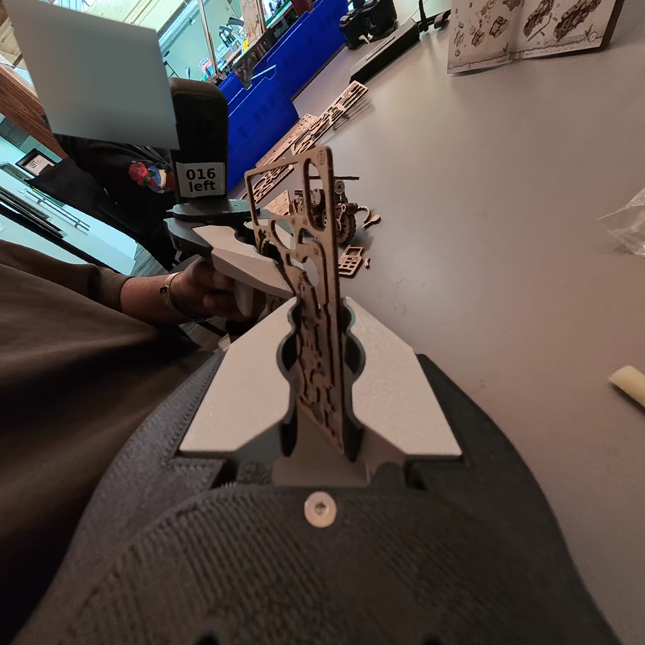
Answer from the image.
the point at (x=190, y=43) distance from lens (millimetres): 4427
the point at (x=462, y=191) camera range (millimetres): 236
camera depth of the point at (x=373, y=440) (millimetres): 68
the point at (x=167, y=428) depth (from camera) (millimetres): 68
